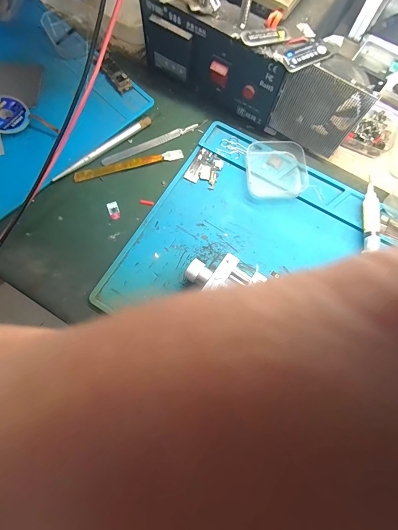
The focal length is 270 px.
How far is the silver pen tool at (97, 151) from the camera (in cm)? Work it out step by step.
Edges: (52, 181), (151, 119)
Physical span parallel to the image plane ≈ 13.0 cm
Span in the image = √((151 − 52)² + (181 − 119)²) = 117 px
Depth = focal length × physical span / span in the image = 270 × 13.0 / 117 = 30.0 cm
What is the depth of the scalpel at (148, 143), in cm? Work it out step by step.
Edges: (100, 163), (207, 120)
Physical span parallel to the image plane ≈ 13.1 cm
Span in the image = √((207 − 100)² + (163 − 120)²) = 115 px
Depth = focal length × physical span / span in the image = 270 × 13.1 / 115 = 30.8 cm
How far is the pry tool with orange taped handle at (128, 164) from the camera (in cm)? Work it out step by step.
Edges: (73, 178), (182, 152)
Physical span parallel to the image plane ≈ 12.4 cm
Span in the image = √((182 − 73)² + (178 − 152)²) = 112 px
Depth = focal length × physical span / span in the image = 270 × 12.4 / 112 = 29.9 cm
